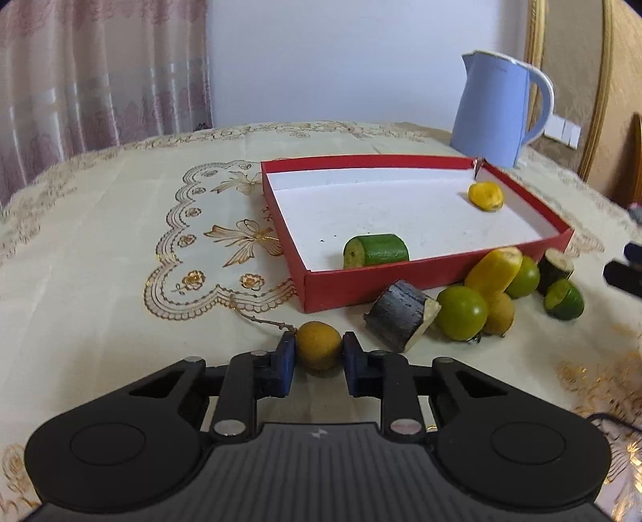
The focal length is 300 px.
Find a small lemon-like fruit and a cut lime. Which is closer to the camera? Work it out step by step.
Small lemon-like fruit: pixel (317, 339), depth ≈ 13.7 cm
Cut lime: pixel (562, 301), depth ≈ 18.0 cm
Depths: 13.7 < 18.0
Closer to the camera: small lemon-like fruit
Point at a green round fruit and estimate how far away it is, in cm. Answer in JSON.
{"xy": [462, 316], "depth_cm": 16.3}
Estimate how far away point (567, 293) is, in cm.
17.8
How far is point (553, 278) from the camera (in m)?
0.20
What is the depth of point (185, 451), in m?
0.05
